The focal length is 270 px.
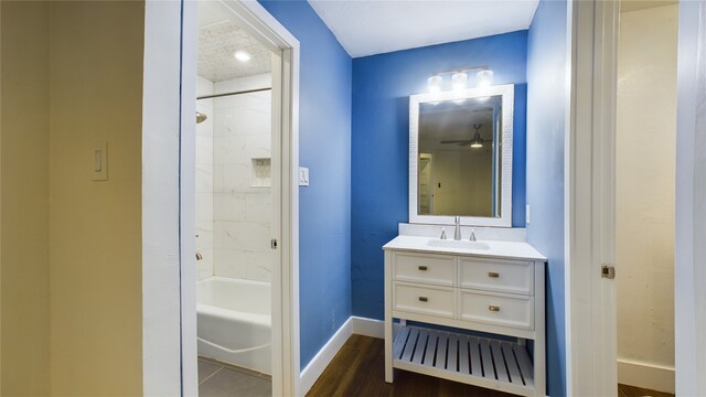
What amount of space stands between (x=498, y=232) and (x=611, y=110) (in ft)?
3.51

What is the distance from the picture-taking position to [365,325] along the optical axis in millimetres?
2221

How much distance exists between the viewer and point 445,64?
2.08 m

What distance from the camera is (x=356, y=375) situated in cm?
174

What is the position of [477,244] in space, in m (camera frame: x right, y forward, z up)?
(0.83, 1.81, -0.31)

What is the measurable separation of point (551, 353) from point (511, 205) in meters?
0.92

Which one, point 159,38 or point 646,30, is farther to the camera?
point 646,30

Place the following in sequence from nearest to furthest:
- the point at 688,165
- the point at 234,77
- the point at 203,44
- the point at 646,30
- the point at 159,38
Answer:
the point at 688,165 → the point at 159,38 → the point at 646,30 → the point at 203,44 → the point at 234,77

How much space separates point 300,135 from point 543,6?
59.5 inches

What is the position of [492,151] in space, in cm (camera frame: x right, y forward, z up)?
(101, 196, 34)

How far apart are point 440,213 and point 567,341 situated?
1.10 meters

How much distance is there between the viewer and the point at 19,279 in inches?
33.6

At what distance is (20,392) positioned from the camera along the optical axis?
0.87 metres

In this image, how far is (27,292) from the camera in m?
0.87

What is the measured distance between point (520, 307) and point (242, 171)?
2445mm

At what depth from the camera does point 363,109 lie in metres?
2.27

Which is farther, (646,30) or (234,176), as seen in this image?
(234,176)

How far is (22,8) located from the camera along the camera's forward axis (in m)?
0.86

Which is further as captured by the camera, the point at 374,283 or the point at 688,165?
the point at 374,283

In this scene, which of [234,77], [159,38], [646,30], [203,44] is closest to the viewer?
[159,38]

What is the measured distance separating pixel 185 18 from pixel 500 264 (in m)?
1.76

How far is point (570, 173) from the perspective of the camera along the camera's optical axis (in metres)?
1.08

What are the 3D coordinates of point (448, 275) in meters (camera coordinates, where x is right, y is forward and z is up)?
(0.55, 1.57, -0.44)
